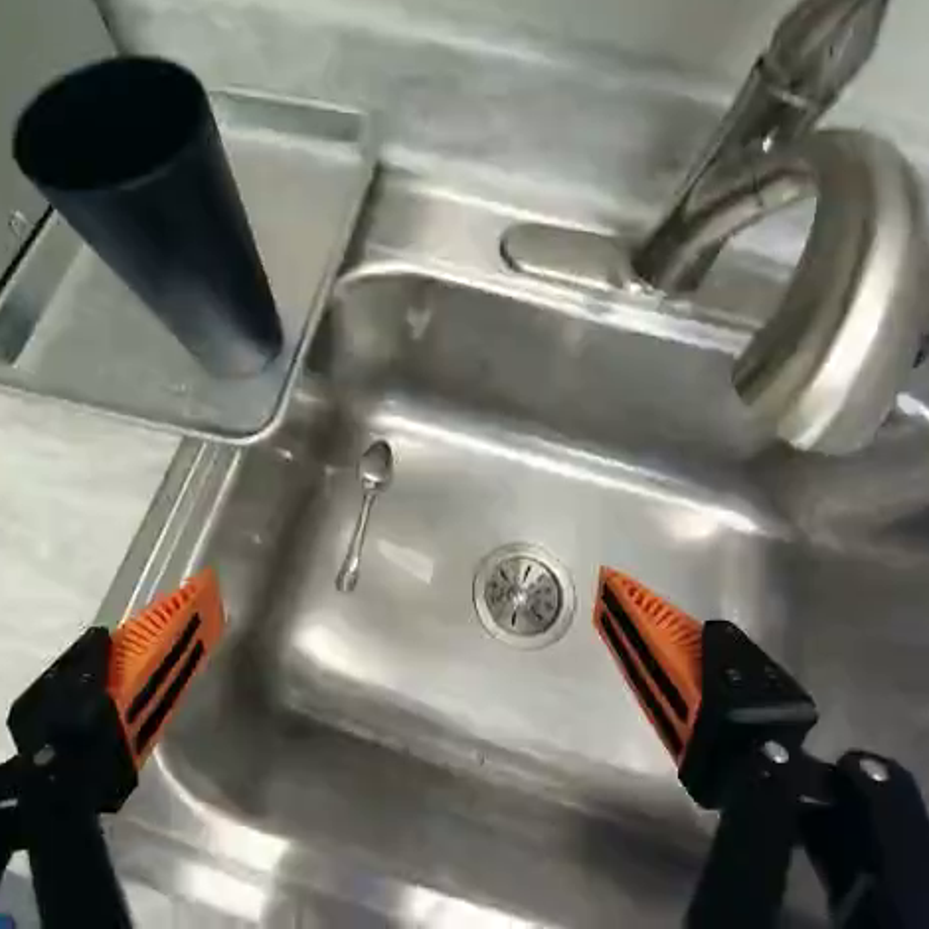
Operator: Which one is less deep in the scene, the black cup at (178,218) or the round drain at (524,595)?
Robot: the black cup
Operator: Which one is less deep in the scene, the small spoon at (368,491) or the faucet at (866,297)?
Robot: the faucet
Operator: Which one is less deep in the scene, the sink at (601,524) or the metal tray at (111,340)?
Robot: the metal tray
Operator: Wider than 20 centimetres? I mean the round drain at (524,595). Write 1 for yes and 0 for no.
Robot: 0
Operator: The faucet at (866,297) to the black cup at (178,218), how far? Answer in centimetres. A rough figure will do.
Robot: 27 centimetres
